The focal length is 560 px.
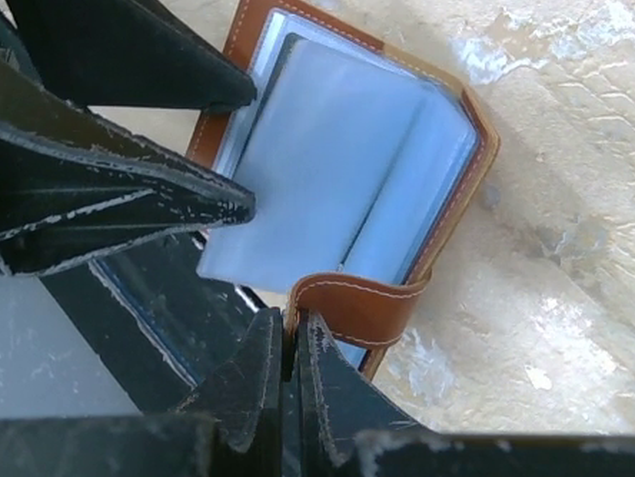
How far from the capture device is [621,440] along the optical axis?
33 millimetres

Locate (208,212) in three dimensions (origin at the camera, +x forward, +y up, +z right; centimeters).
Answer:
(17.9, 0.8, -3.5)

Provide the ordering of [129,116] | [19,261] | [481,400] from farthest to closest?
[129,116] > [481,400] > [19,261]

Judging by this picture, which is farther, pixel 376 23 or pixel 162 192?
pixel 376 23

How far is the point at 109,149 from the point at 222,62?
0.07m

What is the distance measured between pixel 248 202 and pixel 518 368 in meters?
0.12

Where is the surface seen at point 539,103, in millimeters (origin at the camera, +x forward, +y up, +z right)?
(190, 45, 74)

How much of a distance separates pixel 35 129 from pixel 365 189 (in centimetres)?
10.9

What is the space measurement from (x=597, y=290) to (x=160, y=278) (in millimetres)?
202

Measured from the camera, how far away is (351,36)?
0.658ft

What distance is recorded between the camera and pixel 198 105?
206mm

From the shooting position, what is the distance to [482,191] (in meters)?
0.20

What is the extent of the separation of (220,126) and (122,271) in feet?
0.41

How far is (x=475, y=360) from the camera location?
21.8cm

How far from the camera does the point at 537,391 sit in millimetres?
209

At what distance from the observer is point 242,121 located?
213 millimetres

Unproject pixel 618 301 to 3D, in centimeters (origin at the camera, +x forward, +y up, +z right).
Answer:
(18.9, -2.1, 10.0)

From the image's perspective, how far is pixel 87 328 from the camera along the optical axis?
32.4cm

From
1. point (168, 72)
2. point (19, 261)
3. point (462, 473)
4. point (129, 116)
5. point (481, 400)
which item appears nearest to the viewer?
point (462, 473)

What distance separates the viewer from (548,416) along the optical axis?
208 millimetres

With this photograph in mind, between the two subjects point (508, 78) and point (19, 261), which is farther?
point (508, 78)

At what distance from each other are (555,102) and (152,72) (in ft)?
0.44
